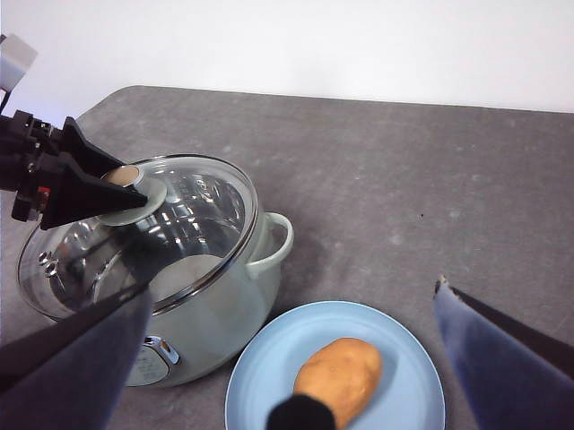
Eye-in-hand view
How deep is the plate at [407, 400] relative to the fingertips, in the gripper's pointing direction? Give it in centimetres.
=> 17.4
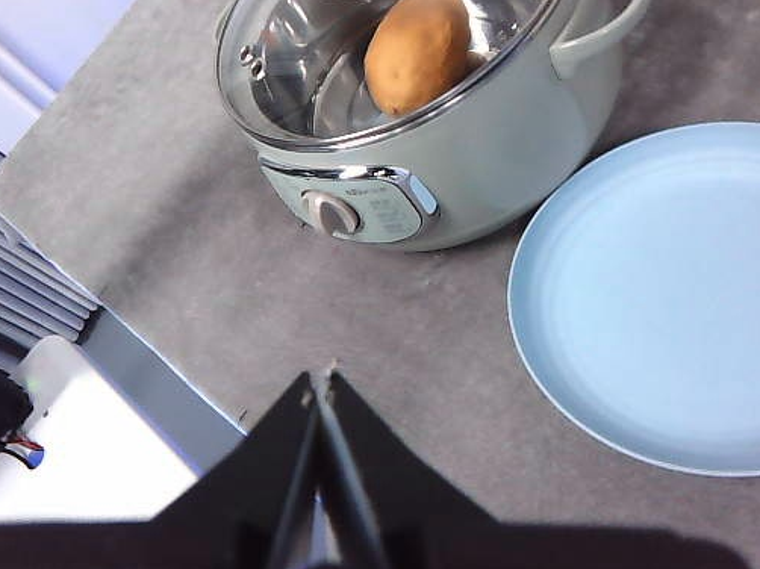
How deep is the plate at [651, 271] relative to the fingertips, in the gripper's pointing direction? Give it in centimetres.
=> 24.4
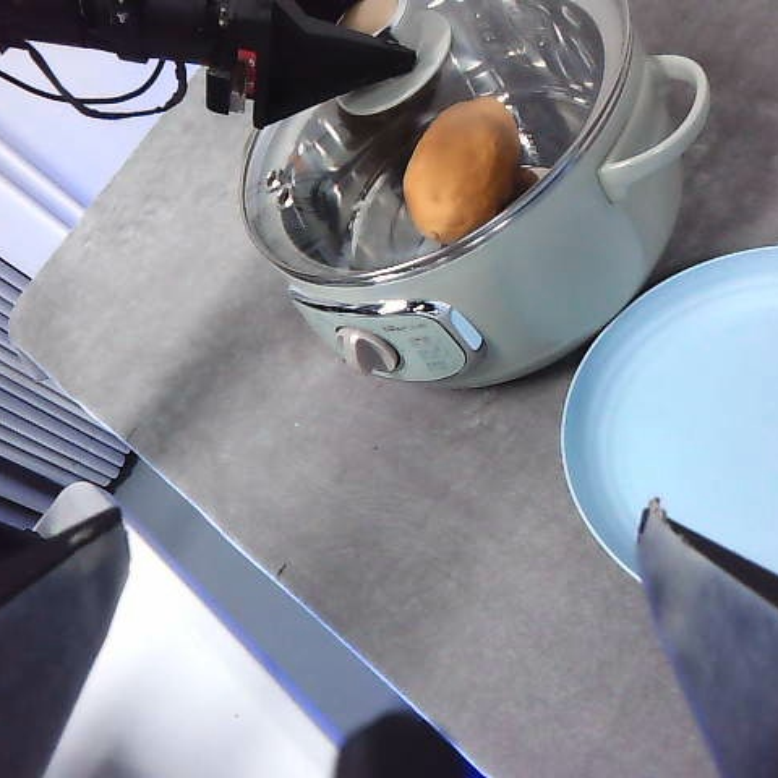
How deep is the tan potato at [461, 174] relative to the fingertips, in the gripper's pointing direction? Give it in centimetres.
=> 33.1
